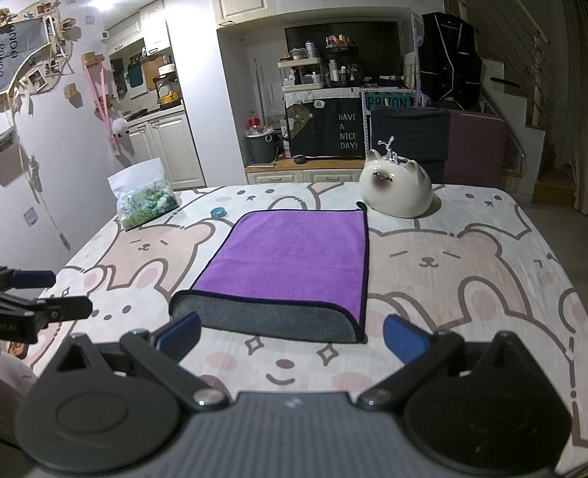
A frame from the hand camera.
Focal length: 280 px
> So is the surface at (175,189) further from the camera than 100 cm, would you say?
Yes
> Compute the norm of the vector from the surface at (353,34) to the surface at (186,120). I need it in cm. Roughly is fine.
Just about 162 cm.
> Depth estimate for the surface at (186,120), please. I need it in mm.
It's 2236 mm away.
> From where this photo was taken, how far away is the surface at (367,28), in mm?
I'd estimate 1817 mm.
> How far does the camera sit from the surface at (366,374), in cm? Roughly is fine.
The camera is 31 cm from the surface at (366,374).
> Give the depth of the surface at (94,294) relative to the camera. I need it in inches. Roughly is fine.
Close to 20 in.
